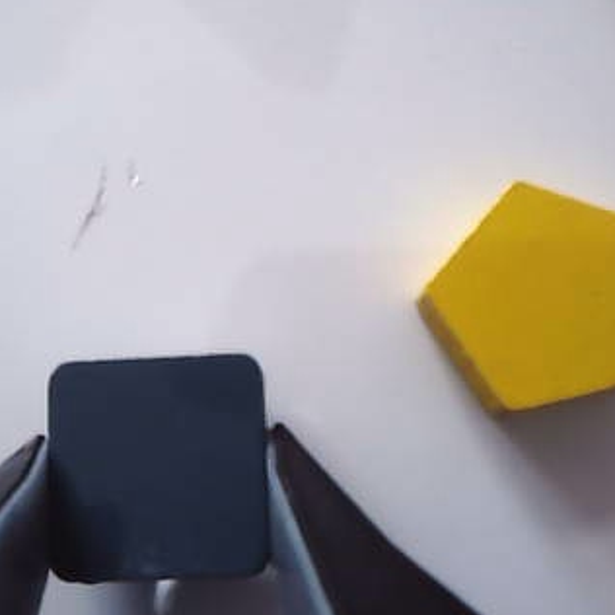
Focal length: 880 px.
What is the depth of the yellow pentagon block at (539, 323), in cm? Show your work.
Physical size ≈ 3.4 cm
Opposite edges: (539, 187), (539, 403)
Apparent size = 403 - 187 = 216 px
Distance from the camera = focal length * physical size / apparent size = 880 * 3.4 / 216 = 13.9 cm
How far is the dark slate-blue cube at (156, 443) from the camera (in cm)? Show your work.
Physical size ≈ 2.9 cm
Opposite edges: (154, 358), (160, 576)
Apparent size = sqrt((160 - 154)^2 + (576 - 358)^2) = 218 px
Distance from the camera = focal length * physical size / apparent size = 880 * 2.9 / 218 = 11.7 cm
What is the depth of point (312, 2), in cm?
17.0
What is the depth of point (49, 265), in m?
0.166
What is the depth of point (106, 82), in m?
0.170
